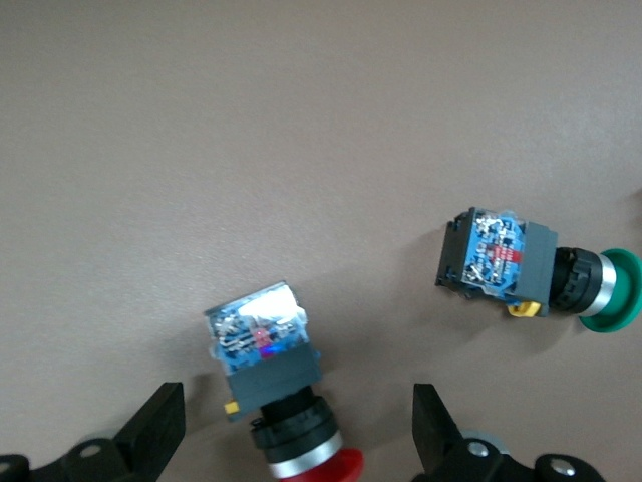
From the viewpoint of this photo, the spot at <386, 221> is 0.188 m away.
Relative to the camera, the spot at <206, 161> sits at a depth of 0.182 m.
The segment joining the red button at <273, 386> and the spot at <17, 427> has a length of 0.106 m.
